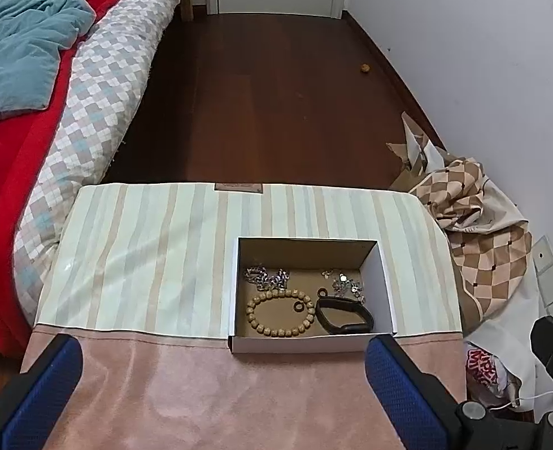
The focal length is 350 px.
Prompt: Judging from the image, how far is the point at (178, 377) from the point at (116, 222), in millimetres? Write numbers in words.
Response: two hundred forty-two millimetres

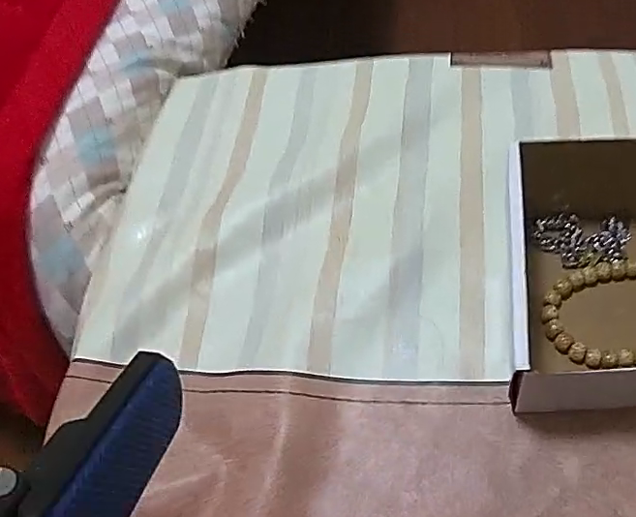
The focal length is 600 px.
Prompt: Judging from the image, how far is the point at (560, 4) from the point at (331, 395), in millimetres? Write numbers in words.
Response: one thousand thirty-two millimetres

